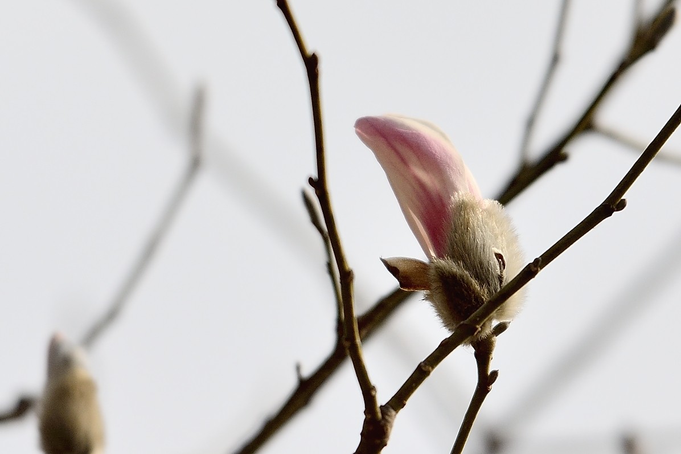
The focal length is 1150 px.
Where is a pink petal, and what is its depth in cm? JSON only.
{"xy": [419, 174], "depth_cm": 28.3}
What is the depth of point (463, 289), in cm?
27.1
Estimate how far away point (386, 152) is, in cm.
28.4
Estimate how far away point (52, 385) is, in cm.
30.7
